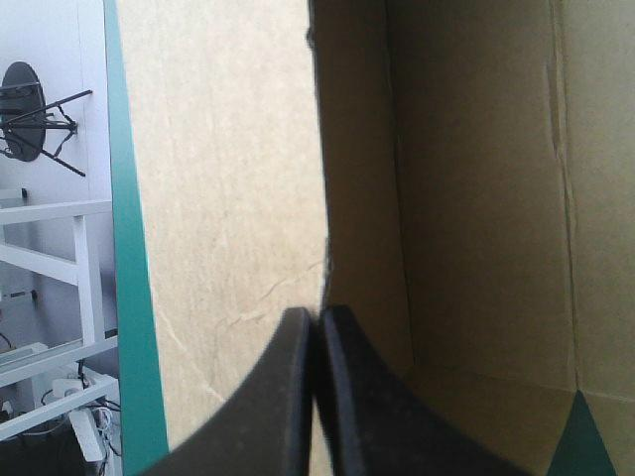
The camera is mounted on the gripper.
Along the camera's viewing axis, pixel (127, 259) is 21 inches out.
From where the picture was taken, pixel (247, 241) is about 5 inches away.
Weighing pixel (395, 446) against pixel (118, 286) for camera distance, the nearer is pixel (395, 446).
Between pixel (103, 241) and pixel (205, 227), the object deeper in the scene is pixel (103, 241).
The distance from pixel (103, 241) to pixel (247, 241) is 88 inches.
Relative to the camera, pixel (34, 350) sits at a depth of 97 inches.
